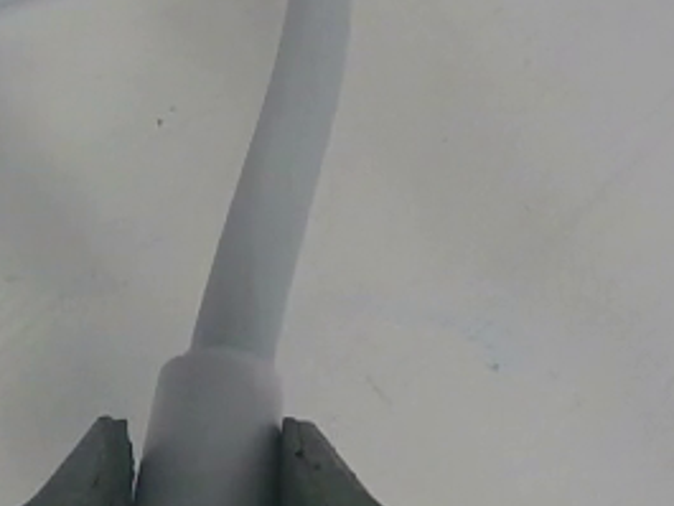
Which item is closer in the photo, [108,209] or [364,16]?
[108,209]

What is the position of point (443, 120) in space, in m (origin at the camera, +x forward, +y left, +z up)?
(0.309, -0.031, 0.039)

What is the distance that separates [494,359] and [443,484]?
0.132ft

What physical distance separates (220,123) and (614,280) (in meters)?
0.131

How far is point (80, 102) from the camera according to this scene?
27.9cm

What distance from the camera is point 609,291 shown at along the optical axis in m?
0.317

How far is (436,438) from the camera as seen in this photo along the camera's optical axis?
295 millimetres

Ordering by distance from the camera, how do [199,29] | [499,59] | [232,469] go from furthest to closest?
[499,59] → [199,29] → [232,469]

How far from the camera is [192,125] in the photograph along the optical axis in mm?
287

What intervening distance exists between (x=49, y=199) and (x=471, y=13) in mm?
140

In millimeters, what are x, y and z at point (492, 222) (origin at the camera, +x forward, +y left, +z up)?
(309, -46, 9)

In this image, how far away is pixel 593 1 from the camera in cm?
32.8

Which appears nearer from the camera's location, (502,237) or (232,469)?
(232,469)

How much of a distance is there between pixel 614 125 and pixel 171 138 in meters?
0.139

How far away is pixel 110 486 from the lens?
11.5cm

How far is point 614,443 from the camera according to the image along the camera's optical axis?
1.020ft

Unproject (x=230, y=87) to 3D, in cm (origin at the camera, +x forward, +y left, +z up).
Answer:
(29.2, 3.2, 4.8)

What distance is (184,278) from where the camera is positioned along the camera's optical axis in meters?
0.281

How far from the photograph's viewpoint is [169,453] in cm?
14.0

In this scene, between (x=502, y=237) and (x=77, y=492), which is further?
(x=502, y=237)

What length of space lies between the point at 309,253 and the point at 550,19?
0.107 metres

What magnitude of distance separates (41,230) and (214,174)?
52mm

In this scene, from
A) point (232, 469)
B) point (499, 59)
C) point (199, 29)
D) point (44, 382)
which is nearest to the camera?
point (232, 469)
